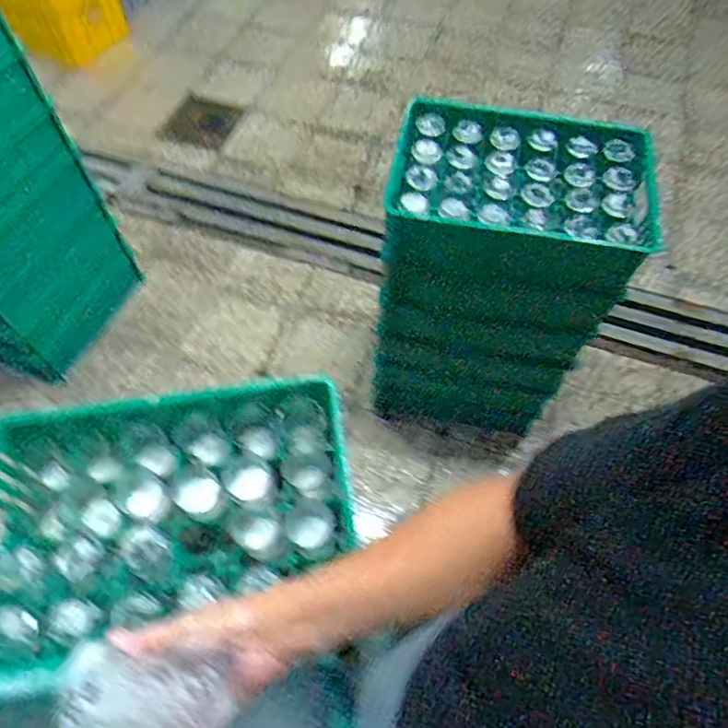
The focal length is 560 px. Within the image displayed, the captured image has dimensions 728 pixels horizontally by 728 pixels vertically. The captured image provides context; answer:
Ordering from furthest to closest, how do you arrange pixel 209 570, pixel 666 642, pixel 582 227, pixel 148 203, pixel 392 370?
pixel 148 203
pixel 392 370
pixel 582 227
pixel 209 570
pixel 666 642

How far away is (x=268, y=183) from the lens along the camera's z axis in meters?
2.13

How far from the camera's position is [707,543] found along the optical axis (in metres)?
0.39

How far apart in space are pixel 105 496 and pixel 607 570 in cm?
67.1

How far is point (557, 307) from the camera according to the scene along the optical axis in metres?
1.20

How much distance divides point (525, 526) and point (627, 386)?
1.51m

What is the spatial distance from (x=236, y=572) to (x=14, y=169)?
125.8cm

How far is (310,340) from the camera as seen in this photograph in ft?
5.74

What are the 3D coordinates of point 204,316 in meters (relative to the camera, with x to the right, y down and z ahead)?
(-0.514, -0.153, 1.785)

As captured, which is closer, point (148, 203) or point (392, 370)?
point (392, 370)

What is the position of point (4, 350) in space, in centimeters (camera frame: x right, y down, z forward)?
(-103.1, -3.8, 159.0)

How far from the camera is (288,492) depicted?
76.1 centimetres

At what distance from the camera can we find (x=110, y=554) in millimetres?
700

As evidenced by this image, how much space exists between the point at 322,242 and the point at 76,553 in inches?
55.59

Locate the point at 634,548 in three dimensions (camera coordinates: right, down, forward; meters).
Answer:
(0.200, 0.137, 0.410)

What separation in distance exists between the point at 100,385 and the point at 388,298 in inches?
37.68

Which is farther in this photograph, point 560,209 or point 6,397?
point 6,397

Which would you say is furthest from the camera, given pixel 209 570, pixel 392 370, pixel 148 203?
pixel 148 203

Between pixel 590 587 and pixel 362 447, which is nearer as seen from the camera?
pixel 590 587

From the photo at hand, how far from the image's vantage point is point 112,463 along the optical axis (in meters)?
0.80

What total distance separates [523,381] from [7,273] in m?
1.44

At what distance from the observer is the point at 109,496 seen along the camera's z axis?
0.80 m

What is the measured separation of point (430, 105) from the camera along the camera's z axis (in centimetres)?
102.2
